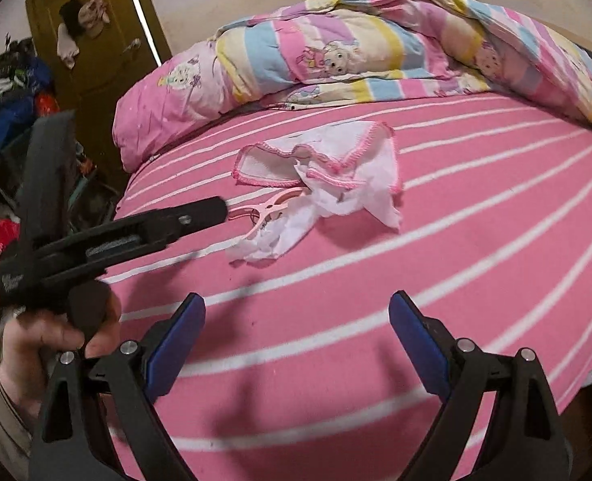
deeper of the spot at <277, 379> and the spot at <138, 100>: the spot at <138, 100>
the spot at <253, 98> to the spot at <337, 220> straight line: 39.2cm
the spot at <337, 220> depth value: 24.8cm
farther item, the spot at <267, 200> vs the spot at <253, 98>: the spot at <253, 98>
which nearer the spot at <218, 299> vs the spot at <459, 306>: the spot at <459, 306>
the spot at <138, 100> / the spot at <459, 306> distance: 70.3cm
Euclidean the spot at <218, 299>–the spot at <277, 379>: 9.2cm
